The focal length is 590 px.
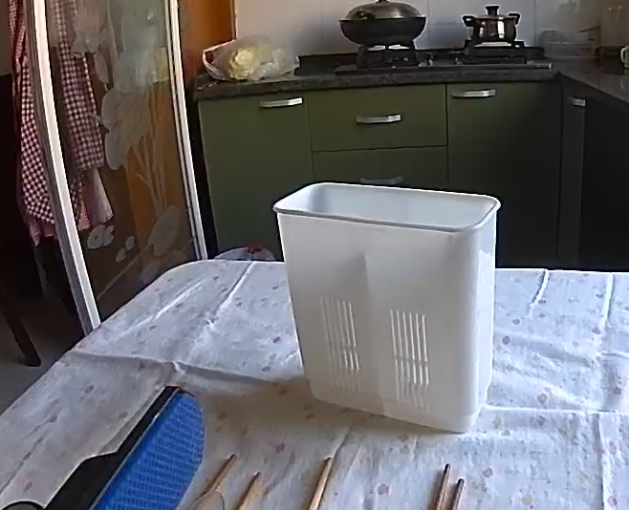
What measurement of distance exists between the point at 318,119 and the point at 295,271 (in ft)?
5.419

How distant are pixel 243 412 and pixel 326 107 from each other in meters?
1.647

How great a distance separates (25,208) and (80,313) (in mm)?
427

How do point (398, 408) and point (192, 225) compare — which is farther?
point (192, 225)

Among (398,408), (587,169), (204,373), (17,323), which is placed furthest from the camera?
(17,323)

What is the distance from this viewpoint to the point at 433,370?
380mm

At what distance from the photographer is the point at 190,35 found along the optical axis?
2.072 m

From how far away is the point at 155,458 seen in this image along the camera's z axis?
3.93 inches

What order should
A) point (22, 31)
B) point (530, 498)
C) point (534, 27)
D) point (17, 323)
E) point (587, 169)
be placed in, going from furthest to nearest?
point (534, 27) > point (17, 323) > point (587, 169) > point (22, 31) > point (530, 498)

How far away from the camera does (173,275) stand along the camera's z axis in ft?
2.386

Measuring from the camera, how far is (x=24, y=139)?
58.89 inches

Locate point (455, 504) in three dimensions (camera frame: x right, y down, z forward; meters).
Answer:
(0.080, 0.154, 0.330)

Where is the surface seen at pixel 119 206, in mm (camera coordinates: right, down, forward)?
(-547, -127, 1571)

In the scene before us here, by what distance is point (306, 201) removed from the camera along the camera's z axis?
0.430 meters

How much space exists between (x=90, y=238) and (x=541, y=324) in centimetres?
119.6

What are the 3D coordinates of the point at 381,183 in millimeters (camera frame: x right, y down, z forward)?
(234, -250, 2052)

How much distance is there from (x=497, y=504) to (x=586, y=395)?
0.439 feet

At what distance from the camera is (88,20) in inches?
53.36

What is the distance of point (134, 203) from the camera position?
1.659 m

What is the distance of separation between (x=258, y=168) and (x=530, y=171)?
0.964m

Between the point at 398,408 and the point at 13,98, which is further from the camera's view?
the point at 13,98

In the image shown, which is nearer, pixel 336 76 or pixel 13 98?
pixel 13 98

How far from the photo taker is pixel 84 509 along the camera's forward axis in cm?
8.0
